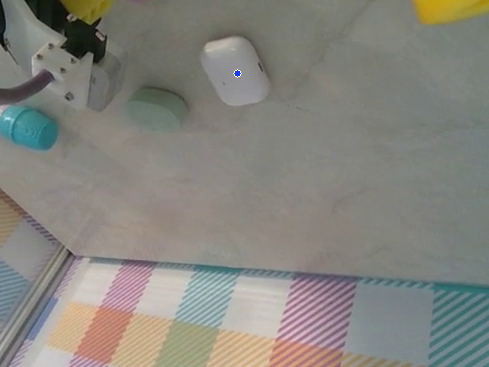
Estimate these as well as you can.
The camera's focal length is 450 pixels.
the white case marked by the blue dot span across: 4.2 cm
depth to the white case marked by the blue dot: 34.1 cm
